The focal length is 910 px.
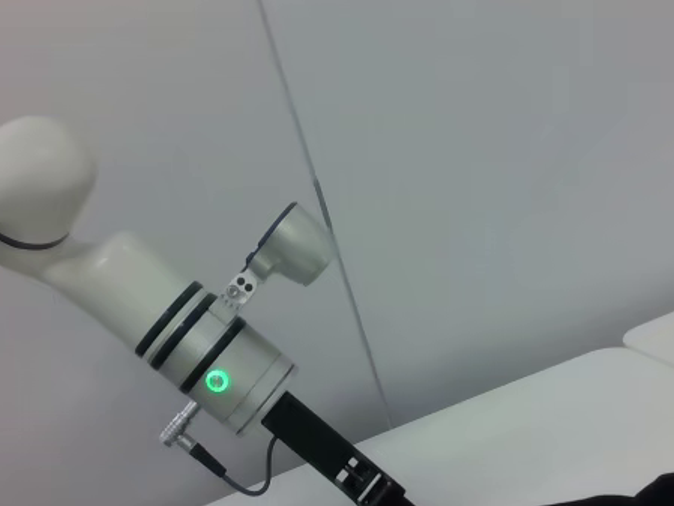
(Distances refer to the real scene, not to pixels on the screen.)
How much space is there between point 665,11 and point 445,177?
0.788 ft

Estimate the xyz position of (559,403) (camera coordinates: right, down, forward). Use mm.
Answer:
(180, 122, 734)

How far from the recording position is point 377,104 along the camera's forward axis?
0.767 metres

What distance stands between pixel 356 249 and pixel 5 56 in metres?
0.317

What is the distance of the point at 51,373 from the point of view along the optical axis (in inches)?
29.53

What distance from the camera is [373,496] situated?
1.729 ft

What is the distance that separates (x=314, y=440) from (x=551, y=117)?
16.38 inches

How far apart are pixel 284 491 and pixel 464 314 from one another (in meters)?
0.229

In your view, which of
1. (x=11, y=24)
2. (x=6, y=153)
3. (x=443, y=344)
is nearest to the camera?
(x=6, y=153)

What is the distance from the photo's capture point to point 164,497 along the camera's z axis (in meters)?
0.792

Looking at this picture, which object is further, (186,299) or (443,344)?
(443,344)

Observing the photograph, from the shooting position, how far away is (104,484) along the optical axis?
77.9 cm

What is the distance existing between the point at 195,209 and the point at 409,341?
226 mm

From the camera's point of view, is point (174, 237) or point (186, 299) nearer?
point (186, 299)

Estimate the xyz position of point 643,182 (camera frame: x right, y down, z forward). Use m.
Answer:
(0.281, -0.064, 0.837)

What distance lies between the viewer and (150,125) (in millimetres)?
731

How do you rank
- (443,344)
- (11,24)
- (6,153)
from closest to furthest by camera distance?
1. (6,153)
2. (11,24)
3. (443,344)

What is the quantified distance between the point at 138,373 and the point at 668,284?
1.635 ft

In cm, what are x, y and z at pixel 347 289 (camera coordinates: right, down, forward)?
(0.9, 3.2, 79.9)

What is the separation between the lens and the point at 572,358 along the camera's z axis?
2.808 feet

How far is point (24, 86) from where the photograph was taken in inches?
27.71

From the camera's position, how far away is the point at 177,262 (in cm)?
76.1

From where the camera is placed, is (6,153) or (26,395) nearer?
(6,153)
